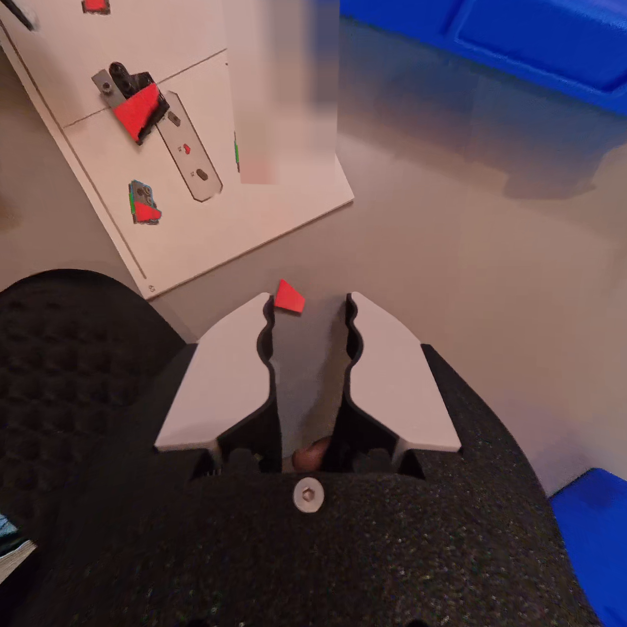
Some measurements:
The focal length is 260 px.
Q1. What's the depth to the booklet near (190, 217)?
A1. It's about 14.1 cm away.

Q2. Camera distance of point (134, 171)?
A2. Somewhere near 13.7 cm.

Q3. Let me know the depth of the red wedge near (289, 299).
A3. I'd estimate 14.8 cm.

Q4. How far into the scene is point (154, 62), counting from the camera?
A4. Point (154, 62) sits about 13.2 cm away.

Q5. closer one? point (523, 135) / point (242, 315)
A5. Point (242, 315).

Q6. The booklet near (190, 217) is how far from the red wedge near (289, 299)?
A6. About 6.9 cm apart.

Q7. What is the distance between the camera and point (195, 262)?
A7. 14.4 cm from the camera.

